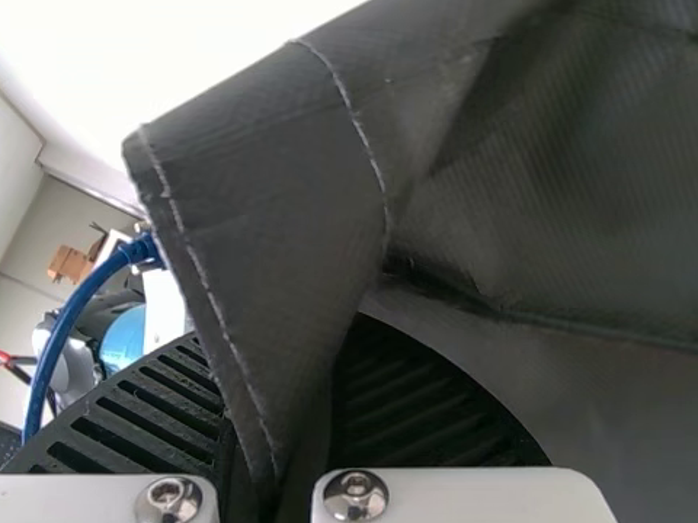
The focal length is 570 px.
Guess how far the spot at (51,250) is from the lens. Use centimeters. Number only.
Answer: 429.7
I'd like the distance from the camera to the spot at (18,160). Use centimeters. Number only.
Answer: 378.0
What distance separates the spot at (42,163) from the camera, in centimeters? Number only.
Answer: 393.8
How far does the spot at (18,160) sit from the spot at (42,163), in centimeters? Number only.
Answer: 17.9
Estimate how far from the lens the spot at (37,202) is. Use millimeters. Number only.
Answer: 4239
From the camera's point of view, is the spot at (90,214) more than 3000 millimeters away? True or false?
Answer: true
